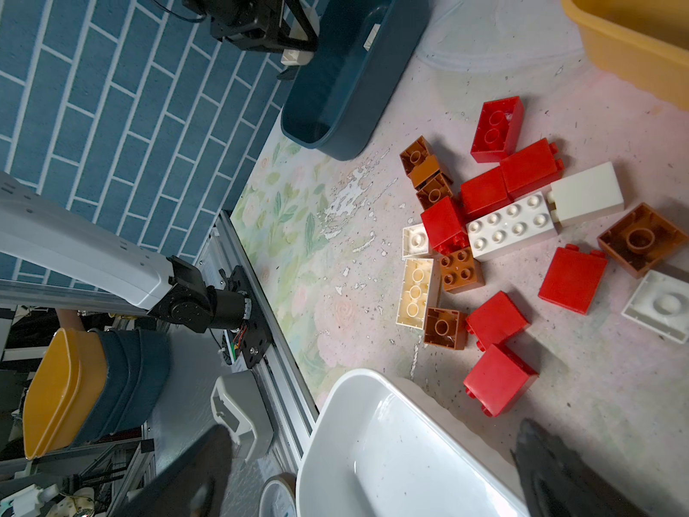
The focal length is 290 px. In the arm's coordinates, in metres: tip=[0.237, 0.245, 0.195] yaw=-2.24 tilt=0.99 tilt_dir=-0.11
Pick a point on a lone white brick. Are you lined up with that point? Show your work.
Lone white brick: pixel (668, 304)
Where the gripper would land if it went straight down: (503, 400)
Offset right in the image ≈ 0.099 m
Offset up in the image ≈ 0.055 m
Image right, in the arm's axes = (cos(yaw), sin(yaw)) = (cos(-2.24), sin(-2.24)) = (-0.620, -0.784)
Image up, in the arm's axes = (-sin(yaw), cos(yaw)) = (0.784, -0.620)
Move = offset right × image right + offset up × image up = 0.099 × (-0.620, -0.784) + 0.055 × (0.784, -0.620) = (-0.018, -0.112) m
Target = tip + move = (0.237, 0.245) + (-0.018, -0.112) = (0.219, 0.133) m
Distance to move = √((-0.018)² + (-0.112)²) = 0.113 m
Lined up (within 0.02 m)? 0.113 ≥ 0.02, so no
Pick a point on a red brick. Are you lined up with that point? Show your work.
Red brick: pixel (571, 278)
Where the gripper would land if it went straight down: (503, 400)
Offset right in the image ≈ 0.053 m
Offset up in the image ≈ 0.078 m
Image right, in the arm's axes = (cos(yaw), sin(yaw)) = (cos(-2.24), sin(-2.24)) = (-0.620, -0.784)
Image up, in the arm's axes = (-sin(yaw), cos(yaw)) = (0.784, -0.620)
Move = offset right × image right + offset up × image up = 0.053 × (-0.620, -0.784) + 0.078 × (0.784, -0.620) = (0.028, -0.090) m
Target = tip + move = (0.237, 0.245) + (0.028, -0.090) = (0.265, 0.155) m
Distance to move = √(0.028² + (-0.090)²) = 0.094 m
Lined up (within 0.02 m)? 0.094 ≥ 0.02, so no
